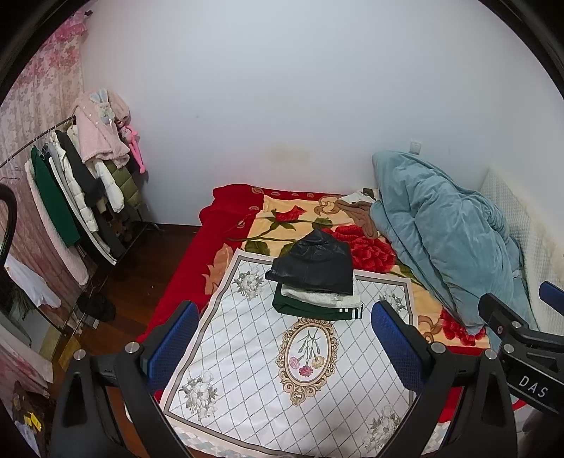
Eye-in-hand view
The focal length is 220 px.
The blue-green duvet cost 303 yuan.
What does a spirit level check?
It checks whether a surface is truly horizontal or vertical.

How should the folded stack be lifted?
Support it from underneath and keep it level so the folded layers don't slide apart.

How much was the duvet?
303 yuan.

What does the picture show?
A gripper faces a room with a stack of folded clothes on a white quilted, flower-patterned cloth, a bunched blue-green duvet, and a rack of hanging clothes on the left.

Find the distance between the bunched teal duvet @ (441, 236) and the camera. Answer in centimeters. Round it. Just the number.
74

Does the point at (141, 181) appear closer to the camera than the point at (356, 112) in this picture? (Y/N)
N

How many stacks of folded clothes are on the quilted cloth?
Just one.

Based on this photo, what's the distance between the bunched teal duvet @ (441, 236) and the white patterned cloth @ (247, 370) in centimeters? Round it. Just the number.
91

Can you tell how far the white patterned cloth @ (247, 370) is from the camera in centimeters? Round it. Just the number.
60

